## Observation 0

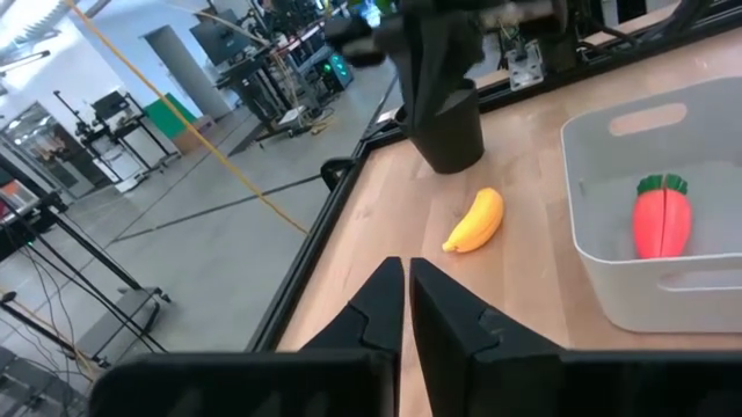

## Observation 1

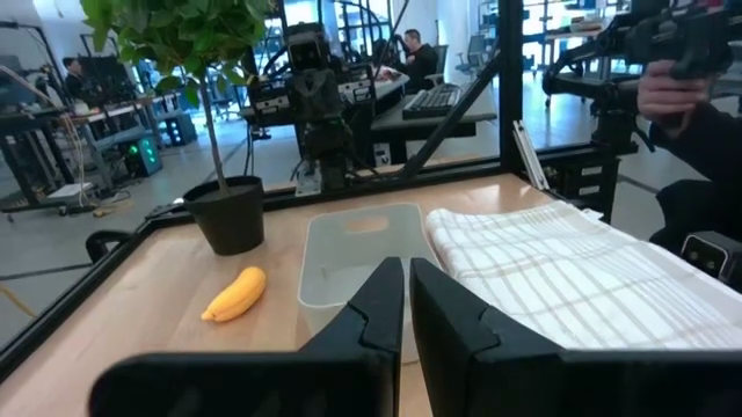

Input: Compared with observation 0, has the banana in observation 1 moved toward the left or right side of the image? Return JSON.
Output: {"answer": "left"}
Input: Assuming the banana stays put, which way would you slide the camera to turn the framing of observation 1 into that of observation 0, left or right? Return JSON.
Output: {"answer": "left"}
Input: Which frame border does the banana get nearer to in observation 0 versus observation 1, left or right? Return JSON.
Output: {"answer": "right"}
